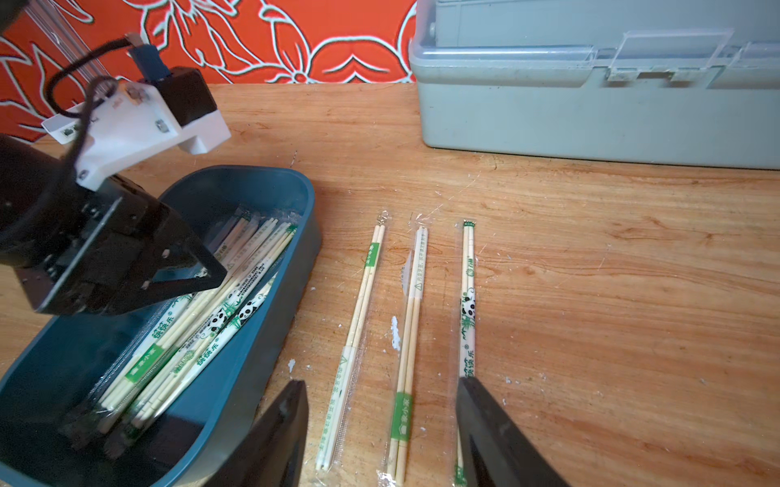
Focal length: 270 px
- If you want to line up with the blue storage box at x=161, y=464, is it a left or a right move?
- For the blue storage box at x=161, y=464, it's left.
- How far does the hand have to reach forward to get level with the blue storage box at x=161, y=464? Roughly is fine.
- Around 4 centimeters forward.
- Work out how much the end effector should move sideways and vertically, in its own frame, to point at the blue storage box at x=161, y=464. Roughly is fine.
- Go 16 centimeters left and 14 centimeters down.
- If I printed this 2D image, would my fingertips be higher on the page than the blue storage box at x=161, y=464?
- Yes.
